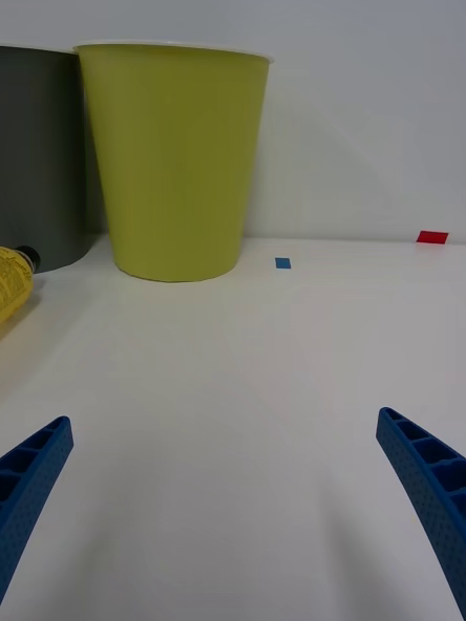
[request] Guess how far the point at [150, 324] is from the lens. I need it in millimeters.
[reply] 379 mm
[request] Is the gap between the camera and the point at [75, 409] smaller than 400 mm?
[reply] yes
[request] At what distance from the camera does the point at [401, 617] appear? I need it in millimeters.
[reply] 173 mm
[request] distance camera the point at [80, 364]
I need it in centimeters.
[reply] 31.9 cm
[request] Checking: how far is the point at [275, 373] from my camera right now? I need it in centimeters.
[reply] 32.0 cm
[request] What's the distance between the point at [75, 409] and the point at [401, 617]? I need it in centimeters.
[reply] 21.3 cm
